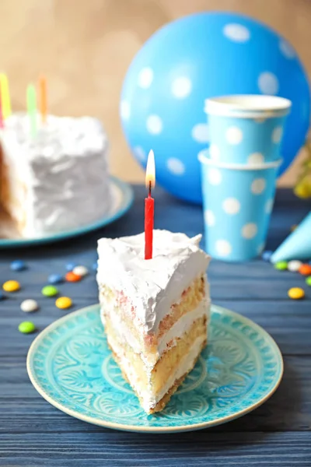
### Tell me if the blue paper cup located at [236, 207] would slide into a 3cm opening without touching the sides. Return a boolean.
false

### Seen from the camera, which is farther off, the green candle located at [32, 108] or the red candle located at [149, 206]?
the green candle

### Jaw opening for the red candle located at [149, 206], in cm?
0.7cm

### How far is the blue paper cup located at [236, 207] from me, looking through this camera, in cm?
84.3cm

